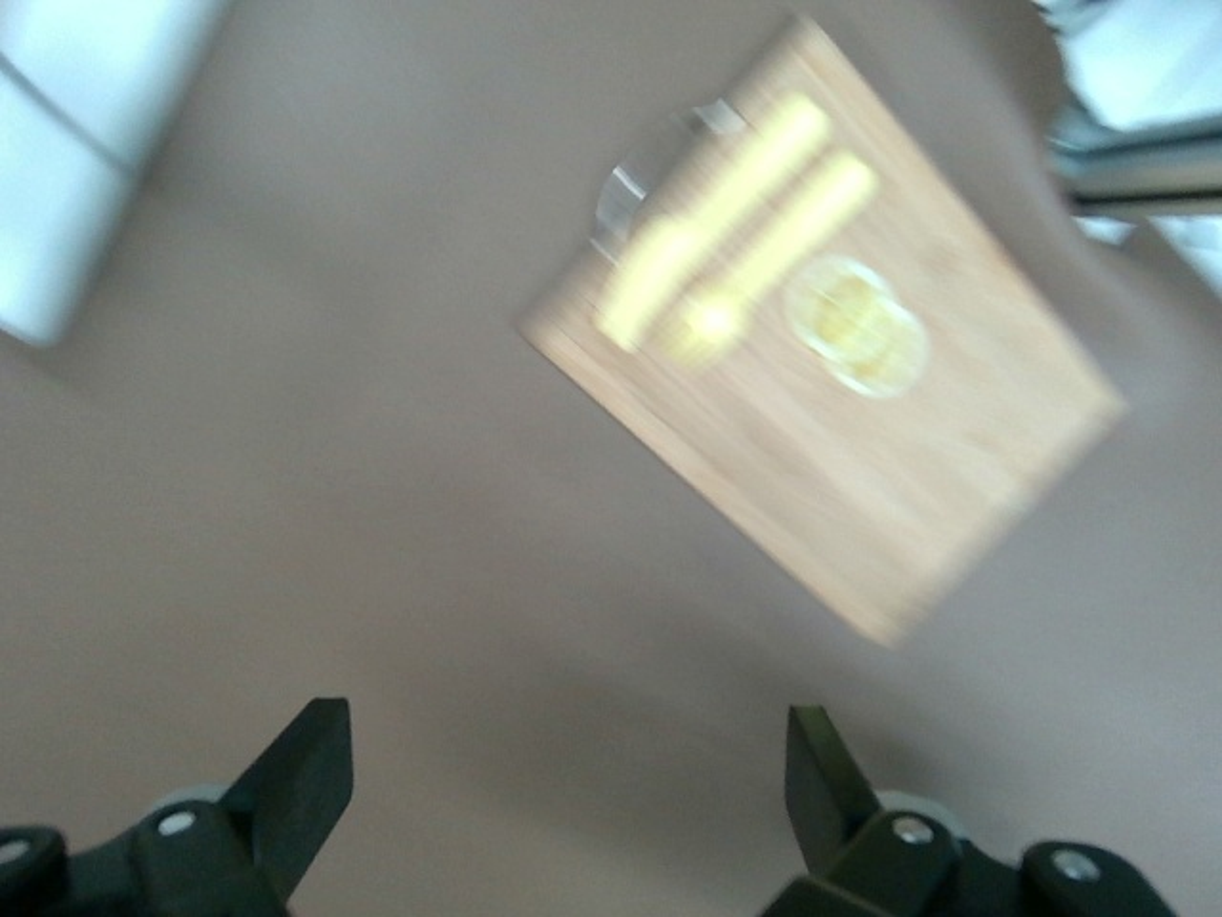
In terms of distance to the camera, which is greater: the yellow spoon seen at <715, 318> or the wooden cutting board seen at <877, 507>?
wooden cutting board

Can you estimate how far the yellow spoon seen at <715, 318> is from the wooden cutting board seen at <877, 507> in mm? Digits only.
181

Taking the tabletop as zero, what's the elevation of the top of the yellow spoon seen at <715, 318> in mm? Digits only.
17

